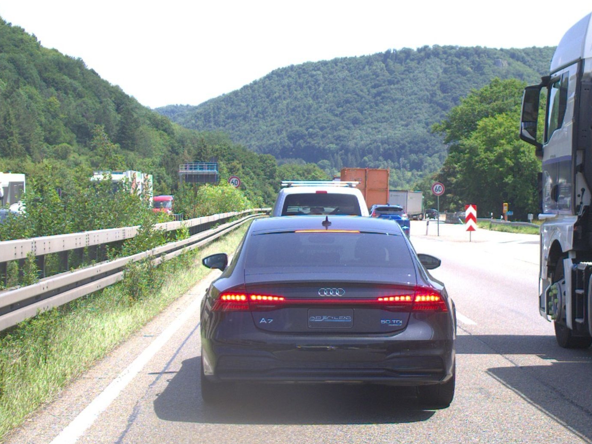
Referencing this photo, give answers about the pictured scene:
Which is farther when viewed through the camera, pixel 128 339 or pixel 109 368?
pixel 128 339

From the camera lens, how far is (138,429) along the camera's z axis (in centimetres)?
993

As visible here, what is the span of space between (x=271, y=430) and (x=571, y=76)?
7.63 m

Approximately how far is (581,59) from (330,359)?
23.0ft

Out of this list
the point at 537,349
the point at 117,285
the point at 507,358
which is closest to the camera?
the point at 507,358

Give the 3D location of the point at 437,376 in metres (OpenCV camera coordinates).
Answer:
(0.94, 1.02, 9.72)

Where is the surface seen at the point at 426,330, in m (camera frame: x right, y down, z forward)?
(0.87, 0.72, 9.76)

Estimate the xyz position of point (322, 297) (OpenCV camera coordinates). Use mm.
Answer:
(174, 498, 9719)

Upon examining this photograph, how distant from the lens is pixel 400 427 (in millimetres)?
10000

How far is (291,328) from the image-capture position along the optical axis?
9682mm

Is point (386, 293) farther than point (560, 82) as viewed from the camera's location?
No

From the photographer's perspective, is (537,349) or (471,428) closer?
(471,428)

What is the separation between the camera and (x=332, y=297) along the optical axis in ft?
31.8

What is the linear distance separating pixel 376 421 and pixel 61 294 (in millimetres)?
5583

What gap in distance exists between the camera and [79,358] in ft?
42.0

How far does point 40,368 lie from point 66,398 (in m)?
0.54

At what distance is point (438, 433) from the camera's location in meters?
9.98

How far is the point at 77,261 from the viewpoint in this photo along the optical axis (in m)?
18.3

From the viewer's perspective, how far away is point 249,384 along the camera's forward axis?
9726 mm

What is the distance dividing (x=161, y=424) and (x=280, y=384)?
1.08 metres

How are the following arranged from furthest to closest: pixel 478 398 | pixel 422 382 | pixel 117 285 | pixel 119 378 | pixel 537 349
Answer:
pixel 117 285 > pixel 537 349 > pixel 119 378 > pixel 478 398 > pixel 422 382

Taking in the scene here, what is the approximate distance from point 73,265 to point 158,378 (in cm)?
539

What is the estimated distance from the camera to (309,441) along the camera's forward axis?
9493 mm
